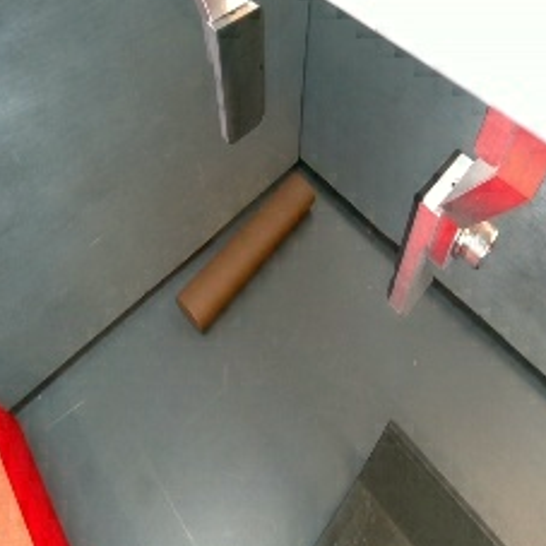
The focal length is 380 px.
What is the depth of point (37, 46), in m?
0.28
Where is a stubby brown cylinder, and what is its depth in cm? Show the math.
Pixel: (217, 282)
Edge pixels: (188, 316), (307, 184)
Apparent span = √((307 - 188)² + (316 - 184)²) = 178 px
Physical span ≈ 15.1 cm
Distance from the camera = focal length × physical span / apparent span = 380 × 15.1 / 178 = 32.2 cm
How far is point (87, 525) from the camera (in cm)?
25.4
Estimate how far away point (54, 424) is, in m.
0.28
